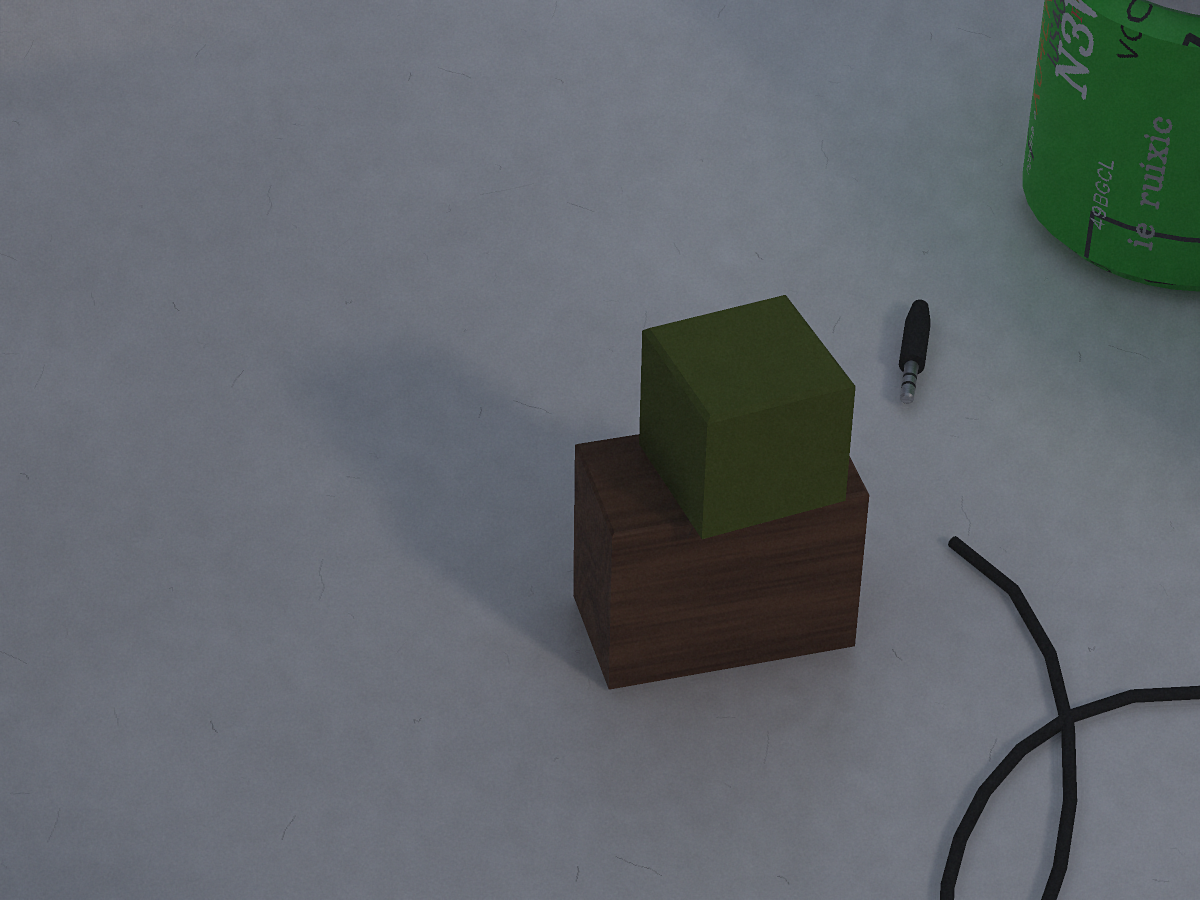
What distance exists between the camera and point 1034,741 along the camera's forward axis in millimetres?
641

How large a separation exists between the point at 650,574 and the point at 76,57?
0.988 ft

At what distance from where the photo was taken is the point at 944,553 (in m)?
0.69

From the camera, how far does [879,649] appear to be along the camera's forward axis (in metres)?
0.67

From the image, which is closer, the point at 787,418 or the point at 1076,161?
the point at 787,418

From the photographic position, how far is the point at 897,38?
0.86m

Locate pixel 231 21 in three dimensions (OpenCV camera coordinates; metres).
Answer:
(-0.107, -0.125, 0.865)

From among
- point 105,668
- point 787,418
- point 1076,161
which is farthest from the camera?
point 1076,161

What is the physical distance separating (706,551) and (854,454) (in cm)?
9.4

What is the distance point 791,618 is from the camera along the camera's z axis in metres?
0.66

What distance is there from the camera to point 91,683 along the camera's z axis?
655 millimetres

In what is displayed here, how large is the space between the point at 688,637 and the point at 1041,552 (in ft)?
0.31

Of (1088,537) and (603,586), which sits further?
(1088,537)

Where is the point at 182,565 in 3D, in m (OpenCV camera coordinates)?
(-0.096, 0.027, 0.685)

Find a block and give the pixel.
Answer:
(745, 415)

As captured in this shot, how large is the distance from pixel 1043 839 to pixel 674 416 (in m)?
0.12

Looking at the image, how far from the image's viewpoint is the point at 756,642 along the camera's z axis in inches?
25.88

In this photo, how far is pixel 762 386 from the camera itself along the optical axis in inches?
24.04
